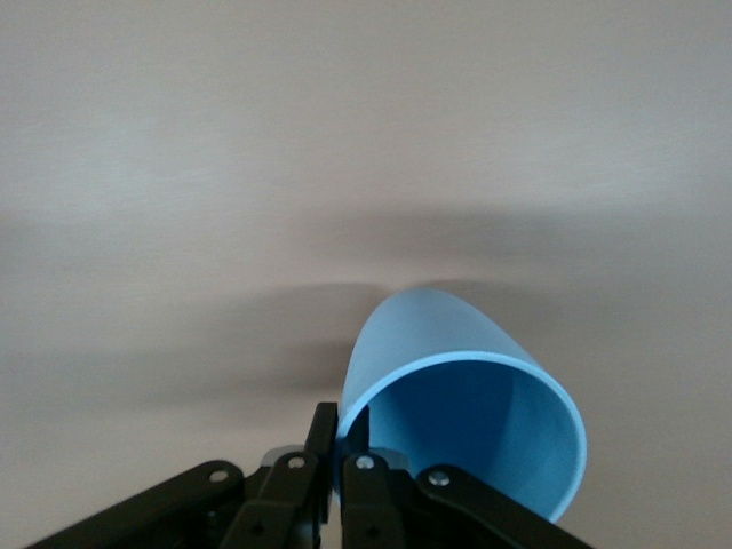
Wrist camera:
Q1. need distance the surface at 142,132 to the surface at 232,80
A1. 53 millimeters

Q2. need distance the surface at 241,347 to the surface at 160,230
A2. 76 millimeters

Q3. need distance the surface at 122,217 to the surface at 660,112
A3. 301 millimeters

